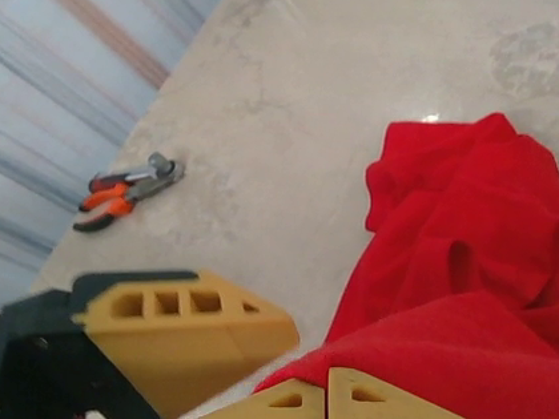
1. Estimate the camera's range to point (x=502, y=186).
~13.9 inches.
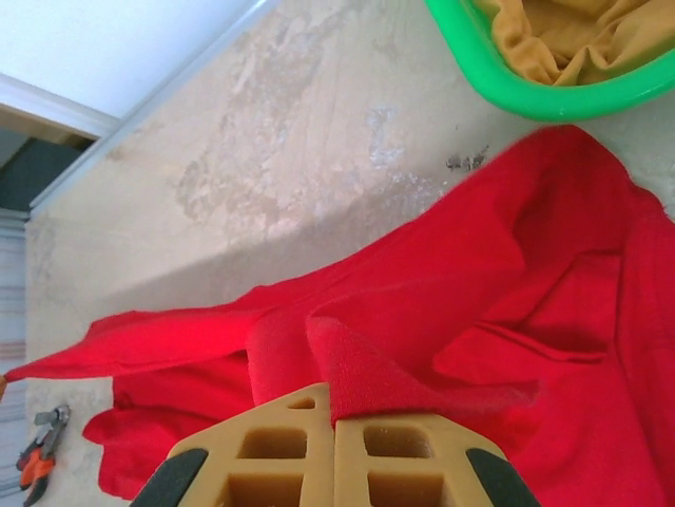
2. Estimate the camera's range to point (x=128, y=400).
~20.2 inches.
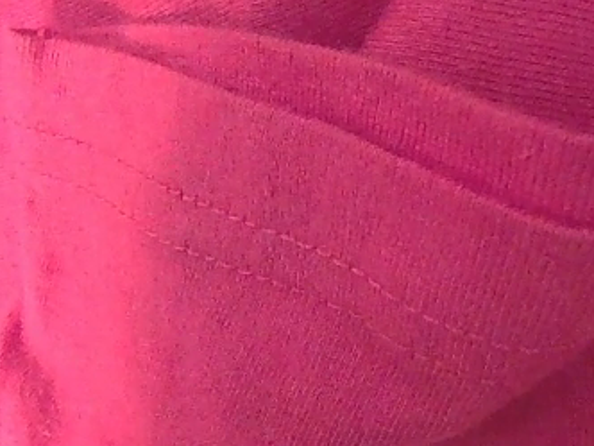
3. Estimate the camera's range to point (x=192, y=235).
~3.5 inches.
